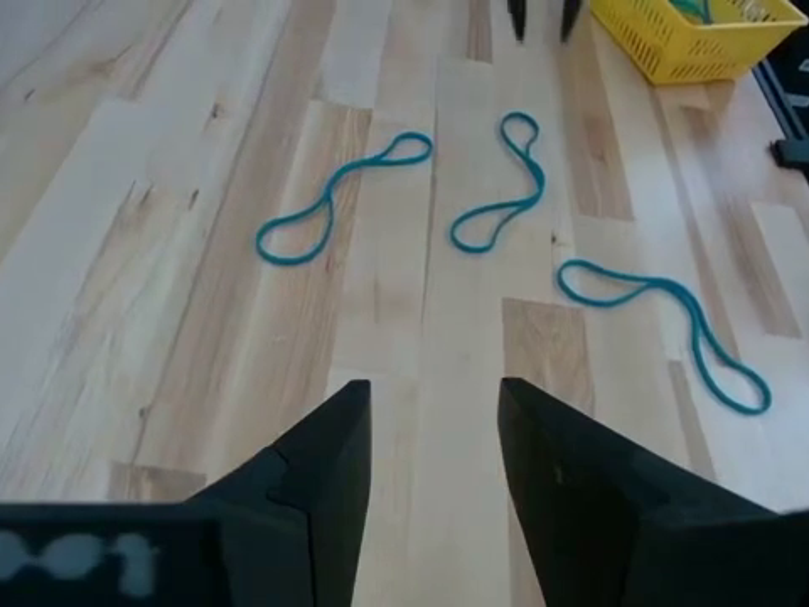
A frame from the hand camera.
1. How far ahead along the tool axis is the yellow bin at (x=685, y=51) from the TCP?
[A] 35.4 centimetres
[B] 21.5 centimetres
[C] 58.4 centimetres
A
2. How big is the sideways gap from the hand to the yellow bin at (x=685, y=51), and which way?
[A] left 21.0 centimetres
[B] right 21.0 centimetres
B
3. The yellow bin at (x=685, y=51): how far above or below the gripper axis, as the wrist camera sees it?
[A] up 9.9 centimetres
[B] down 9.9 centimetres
A
